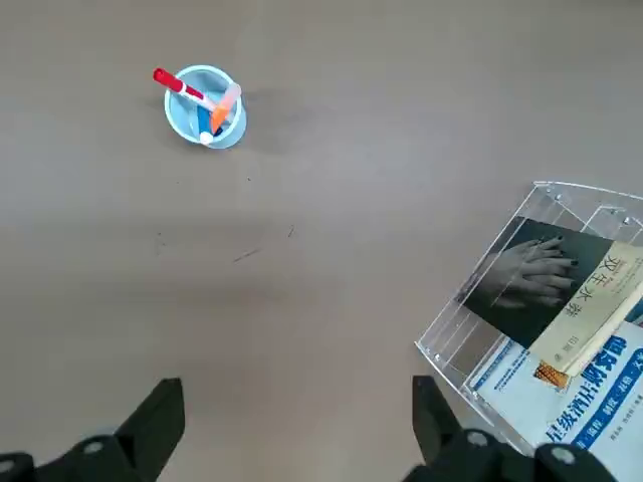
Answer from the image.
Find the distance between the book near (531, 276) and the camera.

51.7 cm or so.

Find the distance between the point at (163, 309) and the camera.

58.6 cm or so.

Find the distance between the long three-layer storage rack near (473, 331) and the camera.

62.2 cm or so.

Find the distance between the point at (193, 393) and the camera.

60.6 cm or so.

